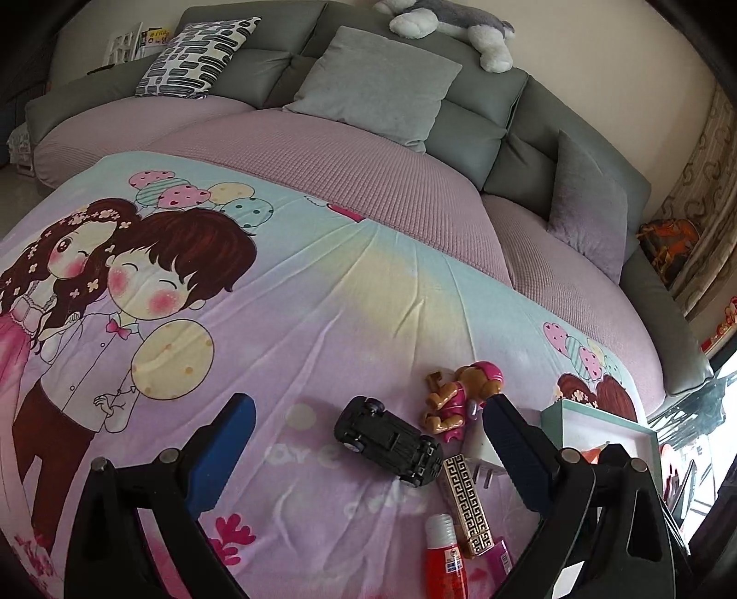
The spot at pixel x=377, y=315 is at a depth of 246 mm.
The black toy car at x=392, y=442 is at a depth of 160 mm.
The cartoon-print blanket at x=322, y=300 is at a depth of 236 mm.
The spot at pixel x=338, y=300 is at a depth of 242 mm.
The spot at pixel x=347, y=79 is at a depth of 559 mm.
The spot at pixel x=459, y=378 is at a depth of 219 mm.
